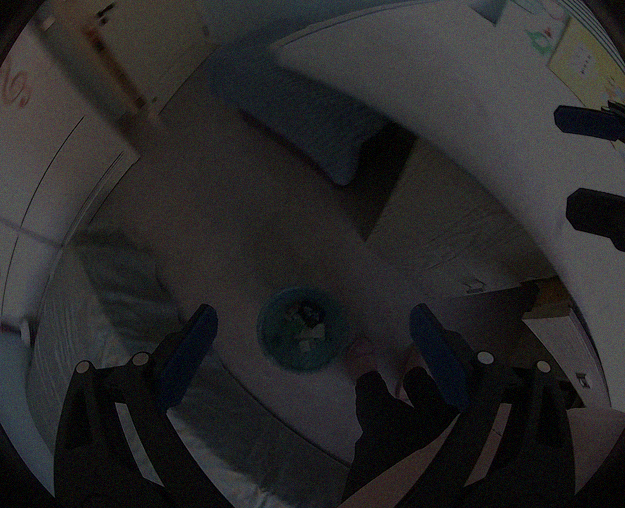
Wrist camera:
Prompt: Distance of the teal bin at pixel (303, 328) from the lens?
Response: approx. 77 centimetres

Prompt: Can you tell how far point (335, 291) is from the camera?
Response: approx. 86 centimetres

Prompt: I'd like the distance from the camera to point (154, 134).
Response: approx. 115 centimetres

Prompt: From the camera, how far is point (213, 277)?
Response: approx. 89 centimetres

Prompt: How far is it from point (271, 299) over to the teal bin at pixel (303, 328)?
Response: approx. 22 centimetres

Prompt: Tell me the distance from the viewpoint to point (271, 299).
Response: approx. 61 centimetres

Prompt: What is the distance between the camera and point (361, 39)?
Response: approx. 23 centimetres

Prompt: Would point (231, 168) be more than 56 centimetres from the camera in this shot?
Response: yes

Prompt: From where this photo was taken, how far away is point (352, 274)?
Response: approx. 87 centimetres

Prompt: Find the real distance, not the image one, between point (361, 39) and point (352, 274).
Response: approx. 75 centimetres

